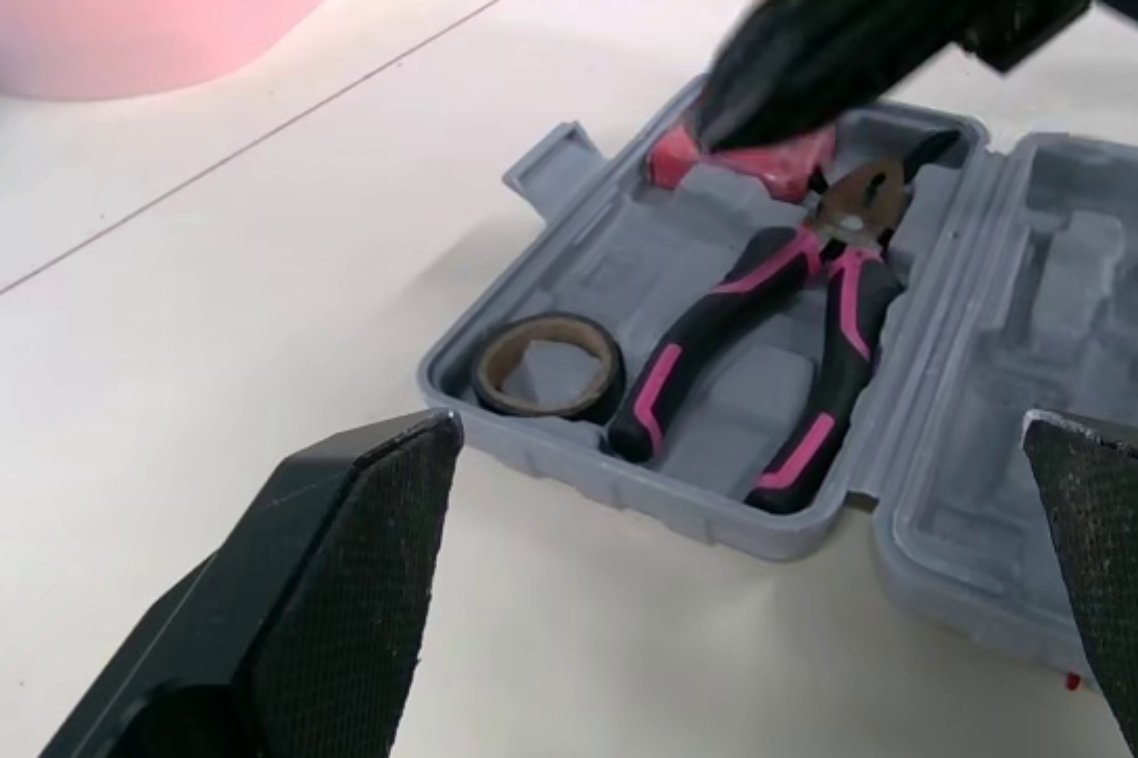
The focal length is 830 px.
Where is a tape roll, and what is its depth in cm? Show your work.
Location: (498, 362)
Edges: (477, 360), (625, 372)
Span in pixels = sqrt((625 - 477)**2 + (372 - 360)**2) = 148 px
Physical span ~ 4.3 cm
Depth = focal length * physical span / span in pixels = 830 * 4.3 / 148 = 24.1 cm
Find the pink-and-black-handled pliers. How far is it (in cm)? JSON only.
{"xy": [850, 226], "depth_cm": 27.3}
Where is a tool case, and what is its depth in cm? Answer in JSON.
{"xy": [1040, 257], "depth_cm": 26.2}
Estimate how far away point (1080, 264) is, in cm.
25.6
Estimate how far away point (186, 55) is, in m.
0.400
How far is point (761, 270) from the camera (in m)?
0.254
